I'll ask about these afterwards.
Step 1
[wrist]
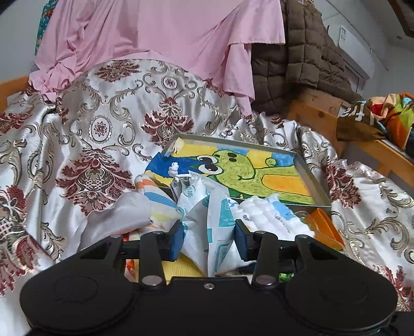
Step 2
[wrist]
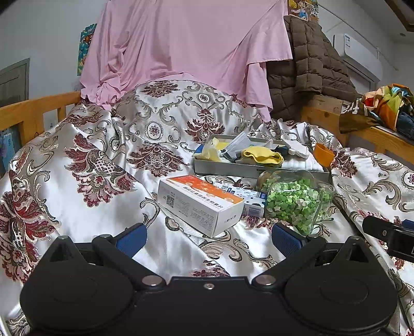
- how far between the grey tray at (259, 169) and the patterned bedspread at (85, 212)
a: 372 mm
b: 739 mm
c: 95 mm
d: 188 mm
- a: 372 mm
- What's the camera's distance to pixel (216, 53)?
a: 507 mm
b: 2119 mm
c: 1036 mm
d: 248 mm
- c: 1036 mm
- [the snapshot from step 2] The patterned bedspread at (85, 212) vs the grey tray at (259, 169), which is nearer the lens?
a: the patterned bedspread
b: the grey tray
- a: the patterned bedspread
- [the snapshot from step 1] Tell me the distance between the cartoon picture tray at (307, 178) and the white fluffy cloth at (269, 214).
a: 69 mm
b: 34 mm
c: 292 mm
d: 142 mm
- c: 292 mm
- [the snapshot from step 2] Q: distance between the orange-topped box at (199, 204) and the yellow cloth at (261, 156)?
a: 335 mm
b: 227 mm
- b: 227 mm
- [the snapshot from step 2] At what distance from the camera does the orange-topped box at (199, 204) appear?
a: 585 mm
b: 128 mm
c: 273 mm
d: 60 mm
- c: 273 mm
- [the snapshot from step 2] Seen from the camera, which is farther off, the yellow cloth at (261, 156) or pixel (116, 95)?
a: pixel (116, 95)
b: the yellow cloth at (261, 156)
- a: pixel (116, 95)
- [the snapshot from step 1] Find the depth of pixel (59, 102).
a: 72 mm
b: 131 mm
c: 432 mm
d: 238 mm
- c: 432 mm
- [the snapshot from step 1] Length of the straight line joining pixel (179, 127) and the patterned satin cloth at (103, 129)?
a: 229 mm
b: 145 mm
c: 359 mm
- a: 229 mm
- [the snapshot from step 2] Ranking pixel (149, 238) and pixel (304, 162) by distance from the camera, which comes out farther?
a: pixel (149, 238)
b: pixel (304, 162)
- b: pixel (304, 162)
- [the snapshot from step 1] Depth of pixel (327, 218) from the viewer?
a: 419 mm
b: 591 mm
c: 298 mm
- c: 298 mm
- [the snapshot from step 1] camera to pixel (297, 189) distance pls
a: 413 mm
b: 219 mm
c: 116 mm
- a: 413 mm
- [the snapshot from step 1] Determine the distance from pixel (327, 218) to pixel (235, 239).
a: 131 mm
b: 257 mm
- b: 257 mm
